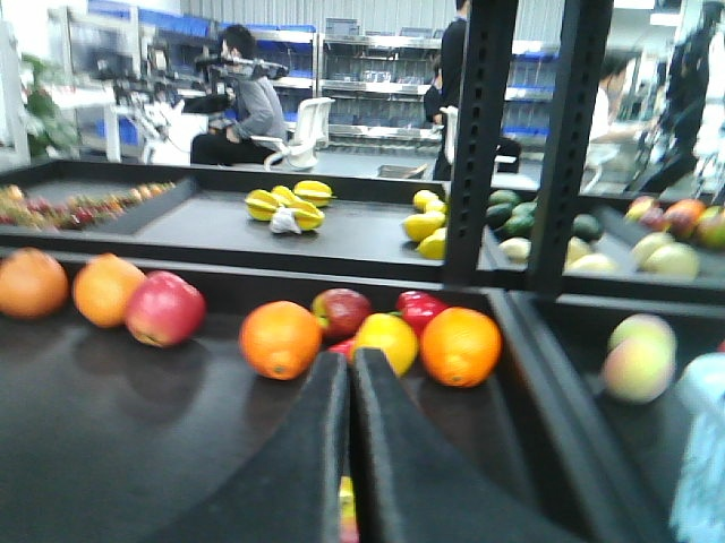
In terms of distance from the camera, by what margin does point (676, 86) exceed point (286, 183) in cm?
72.7
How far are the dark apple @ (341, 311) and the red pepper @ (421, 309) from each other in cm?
10.9
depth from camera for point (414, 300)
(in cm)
76.4
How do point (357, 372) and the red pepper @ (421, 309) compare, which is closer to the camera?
point (357, 372)
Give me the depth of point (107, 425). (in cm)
56.3
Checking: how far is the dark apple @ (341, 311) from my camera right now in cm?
73.3
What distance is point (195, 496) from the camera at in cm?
47.9
